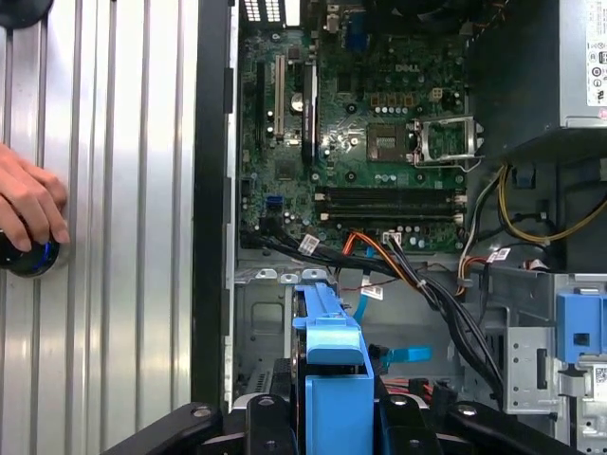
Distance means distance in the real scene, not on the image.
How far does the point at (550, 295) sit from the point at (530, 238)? Around 11.7 centimeters.
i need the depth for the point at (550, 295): Depth: 26.6 centimeters.
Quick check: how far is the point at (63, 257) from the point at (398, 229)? 37.4 centimeters
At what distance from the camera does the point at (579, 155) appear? 34.9 centimeters, roughly.
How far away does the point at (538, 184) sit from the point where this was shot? 41.6 centimeters.
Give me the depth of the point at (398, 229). About 39.4 centimeters from the camera.
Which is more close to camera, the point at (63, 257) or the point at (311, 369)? Going with the point at (311, 369).
